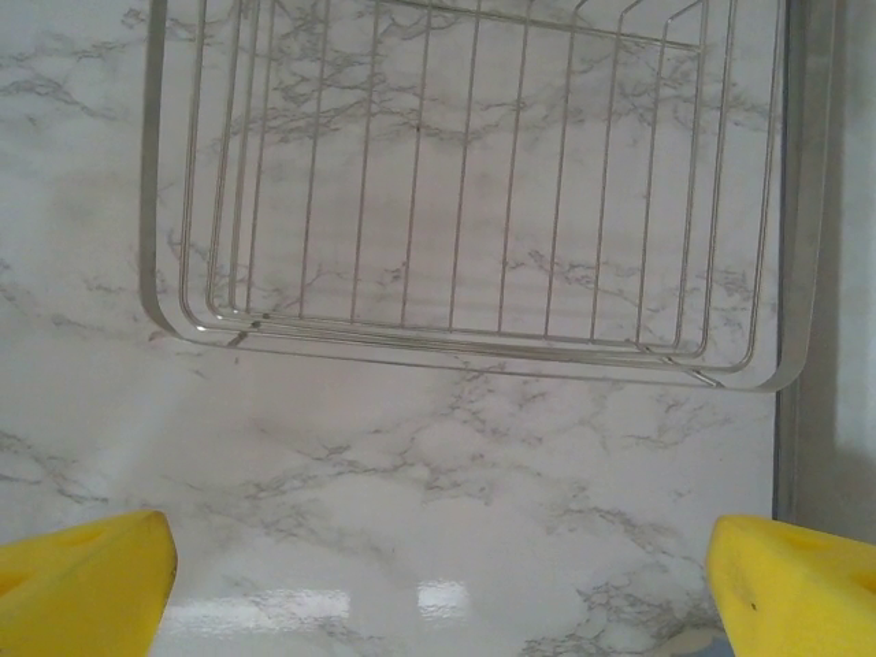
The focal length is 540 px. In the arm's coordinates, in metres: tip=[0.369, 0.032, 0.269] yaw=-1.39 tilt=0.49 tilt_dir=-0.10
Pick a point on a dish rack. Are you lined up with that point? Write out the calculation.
Dish rack: at (542, 188)
Spot straight below the gripper: (385, 403)
Gap right in the image ≈ 0.102 m
Gap up in the image ≈ 0.142 m
Image right, in the arm's axes = (cos(yaw), sin(yaw)) = (cos(-1.39), sin(-1.39)) = (0.180, -0.984)
Image up, in the arm's axes = (-sin(yaw), cos(yaw)) = (0.984, 0.180)
Move = gap right × image right + gap up × image up = 0.102 × (0.180, -0.984) + 0.142 × (0.984, 0.180) = (0.158, -0.075) m
Target = tip + move = (0.369, 0.032) + (0.158, -0.075) = (0.527, -0.043) m
Length of the move = √(0.158² + (-0.075)²) = 0.175 m
Lined up (within 0.02 m)? 0.175 ≥ 0.02, so no
